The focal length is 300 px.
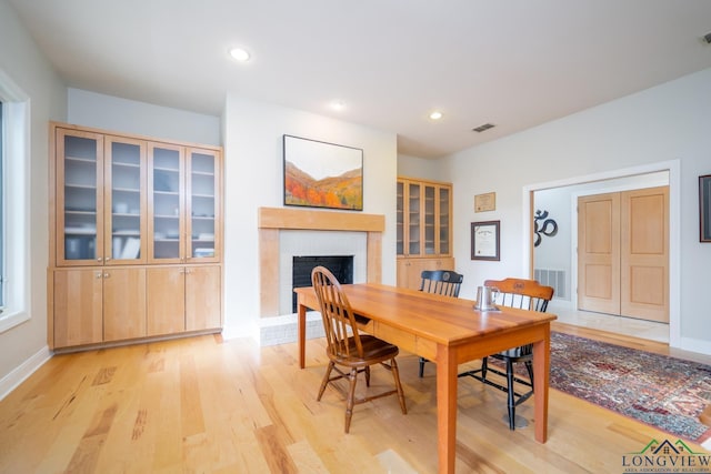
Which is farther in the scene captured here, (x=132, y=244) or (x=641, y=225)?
(x=641, y=225)

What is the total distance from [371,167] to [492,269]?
256cm

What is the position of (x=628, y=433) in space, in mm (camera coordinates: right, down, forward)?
(1566, 1129, 1723)

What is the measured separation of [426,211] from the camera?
5258 mm

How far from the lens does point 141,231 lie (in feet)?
10.6

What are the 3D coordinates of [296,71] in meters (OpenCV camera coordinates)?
(-0.59, -1.63, 2.96)

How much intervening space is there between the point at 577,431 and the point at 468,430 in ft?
2.05

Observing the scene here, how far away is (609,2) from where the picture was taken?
2.08 meters

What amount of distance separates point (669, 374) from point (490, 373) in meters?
1.44

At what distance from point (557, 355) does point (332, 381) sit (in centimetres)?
222

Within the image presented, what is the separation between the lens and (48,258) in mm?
2803

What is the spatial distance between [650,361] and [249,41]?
14.9ft

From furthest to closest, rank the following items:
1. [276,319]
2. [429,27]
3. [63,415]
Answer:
[276,319], [429,27], [63,415]

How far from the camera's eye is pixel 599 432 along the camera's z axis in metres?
1.73

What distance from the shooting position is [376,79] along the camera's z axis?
3.09 m

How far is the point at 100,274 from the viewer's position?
3016mm

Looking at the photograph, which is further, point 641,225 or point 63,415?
point 641,225

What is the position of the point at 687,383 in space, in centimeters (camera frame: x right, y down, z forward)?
(255, 113, 231)

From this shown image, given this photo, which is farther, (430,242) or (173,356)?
(430,242)

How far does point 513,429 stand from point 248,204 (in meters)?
3.15

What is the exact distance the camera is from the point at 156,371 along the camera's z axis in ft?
8.39

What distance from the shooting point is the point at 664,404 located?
2.02 m

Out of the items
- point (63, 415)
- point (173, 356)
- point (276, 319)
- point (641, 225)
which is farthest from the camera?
point (641, 225)
